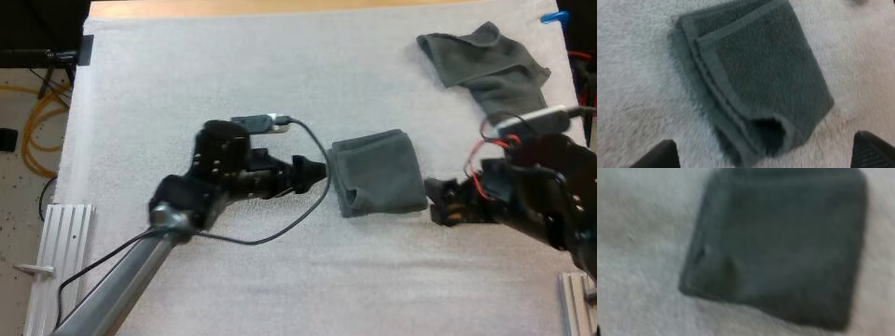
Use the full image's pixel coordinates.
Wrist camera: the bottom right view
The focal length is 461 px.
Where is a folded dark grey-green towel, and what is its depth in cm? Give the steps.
Location: (781, 239)
Edge pixels: (697, 219), (861, 250)
Size in pixels = √((861 − 697)² + (250 − 219)²) = 167 px
True size ≈ 15.4 cm
Depth = focal length × true size ÷ size in pixels = 461 × 15.4 ÷ 167 = 42.5 cm
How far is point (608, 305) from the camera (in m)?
0.437
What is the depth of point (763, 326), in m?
0.399
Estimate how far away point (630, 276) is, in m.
0.442
